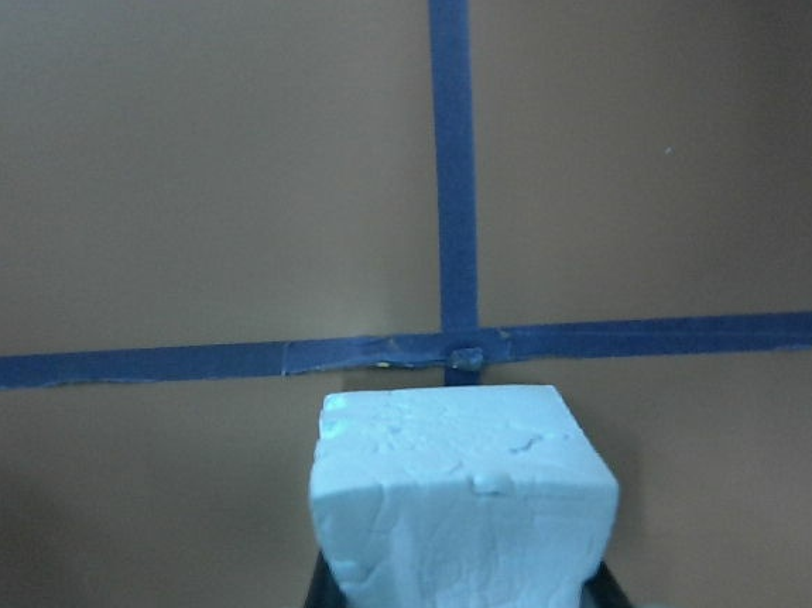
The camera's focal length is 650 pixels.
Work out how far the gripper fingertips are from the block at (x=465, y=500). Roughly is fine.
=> about 5 centimetres
